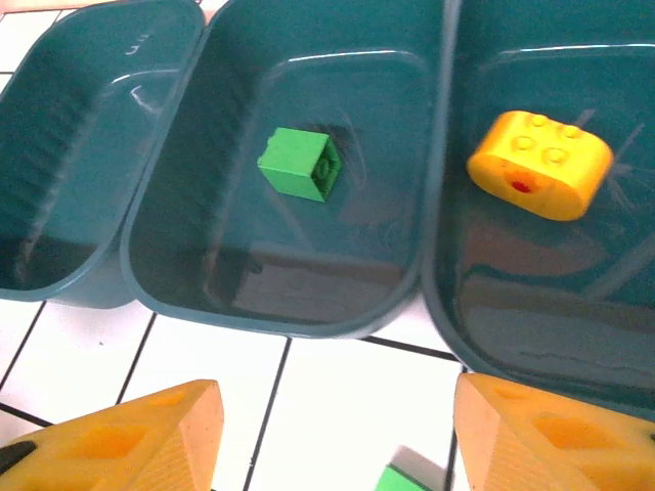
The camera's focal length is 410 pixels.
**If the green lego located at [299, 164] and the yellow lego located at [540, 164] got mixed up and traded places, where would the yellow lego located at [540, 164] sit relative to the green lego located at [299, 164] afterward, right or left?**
left

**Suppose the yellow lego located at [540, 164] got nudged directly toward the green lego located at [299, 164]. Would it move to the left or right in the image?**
left

